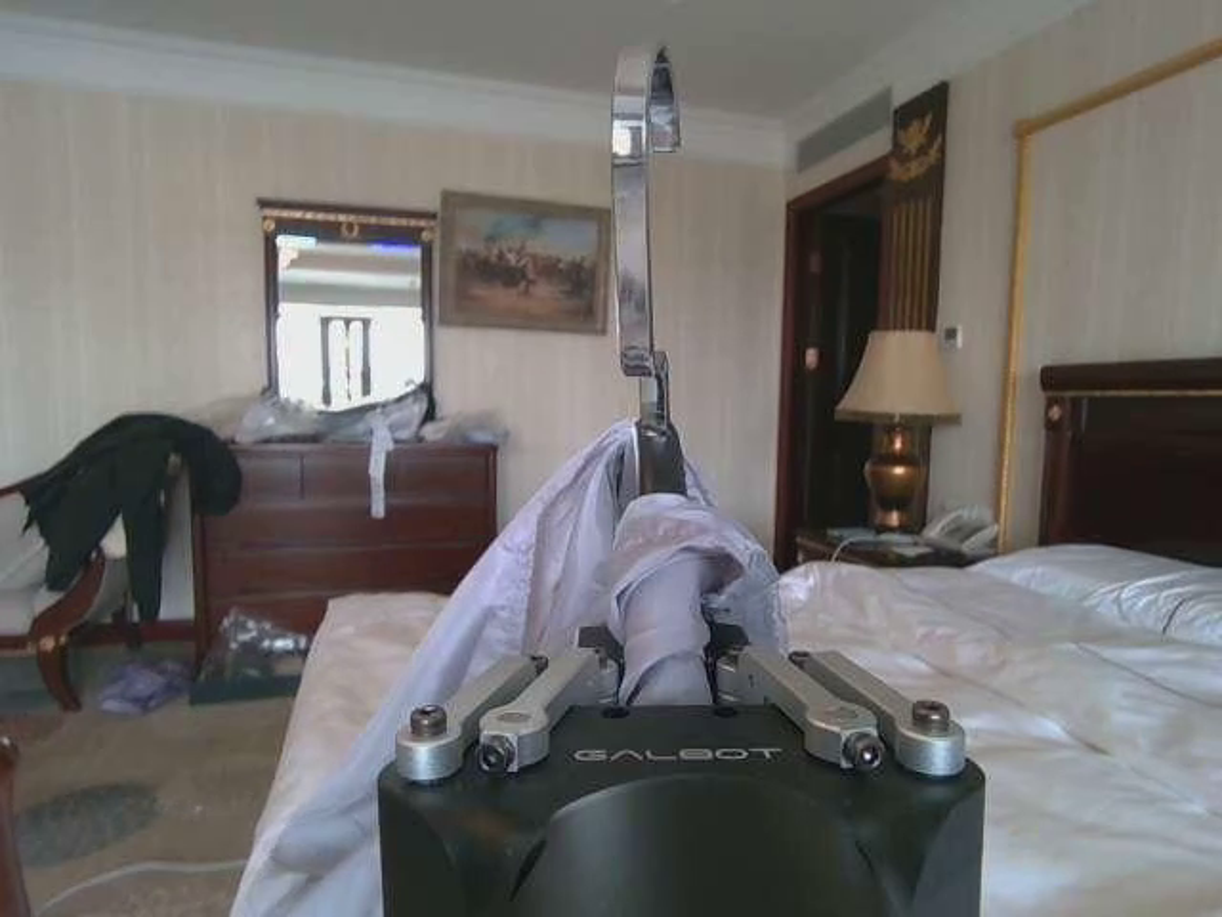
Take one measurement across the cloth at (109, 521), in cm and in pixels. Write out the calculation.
True span ≈ 67.7 cm
Endpoints: (63, 589), (180, 419)
Apparent span = √((180 − 63)² + (589 − 419)²) = 206 px
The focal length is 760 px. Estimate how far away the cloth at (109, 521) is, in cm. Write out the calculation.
Distance = focal length × true span / apparent span = 760 × 67.7 / 206 = 249.8 cm
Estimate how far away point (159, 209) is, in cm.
315.4
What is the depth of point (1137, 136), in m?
2.115
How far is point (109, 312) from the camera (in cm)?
313.3
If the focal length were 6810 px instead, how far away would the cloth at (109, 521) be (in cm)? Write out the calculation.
Distance = focal length × true span / apparent span = 6810 × 67.7 / 206 = 2238.0 cm
